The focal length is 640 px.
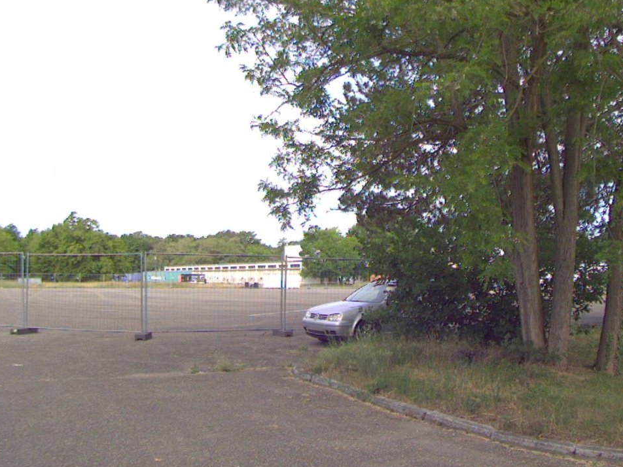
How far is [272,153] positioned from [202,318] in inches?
359

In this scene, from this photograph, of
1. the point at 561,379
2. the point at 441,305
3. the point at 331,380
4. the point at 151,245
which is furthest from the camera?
the point at 151,245

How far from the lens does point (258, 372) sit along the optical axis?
989cm

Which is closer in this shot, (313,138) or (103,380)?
(103,380)

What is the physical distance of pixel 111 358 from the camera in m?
11.0

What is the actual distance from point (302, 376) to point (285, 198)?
3866 millimetres

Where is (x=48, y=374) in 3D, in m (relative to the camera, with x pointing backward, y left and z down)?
(-9.13, 3.79, 1.95)

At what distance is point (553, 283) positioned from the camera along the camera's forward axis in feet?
30.4

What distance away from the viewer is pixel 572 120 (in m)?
9.28

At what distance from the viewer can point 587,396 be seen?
7.09m

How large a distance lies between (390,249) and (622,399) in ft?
15.1

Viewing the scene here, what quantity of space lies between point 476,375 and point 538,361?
4.22ft

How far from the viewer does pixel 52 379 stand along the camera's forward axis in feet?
28.8

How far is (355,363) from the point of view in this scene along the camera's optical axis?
9.09 metres

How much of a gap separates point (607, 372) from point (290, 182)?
247 inches

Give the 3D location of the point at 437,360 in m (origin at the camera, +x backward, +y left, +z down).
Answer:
(-9.36, -1.84, 1.79)

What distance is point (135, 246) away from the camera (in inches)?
599

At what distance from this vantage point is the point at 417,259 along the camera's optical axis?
453 inches

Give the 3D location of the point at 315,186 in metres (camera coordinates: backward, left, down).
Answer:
(-12.04, -0.06, -0.83)

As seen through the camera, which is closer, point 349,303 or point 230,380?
point 230,380

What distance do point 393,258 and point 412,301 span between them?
5.88 feet

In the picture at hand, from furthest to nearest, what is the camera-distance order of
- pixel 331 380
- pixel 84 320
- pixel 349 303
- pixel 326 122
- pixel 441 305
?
pixel 84 320 → pixel 349 303 → pixel 441 305 → pixel 326 122 → pixel 331 380

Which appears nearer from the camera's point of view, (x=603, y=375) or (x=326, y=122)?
(x=603, y=375)
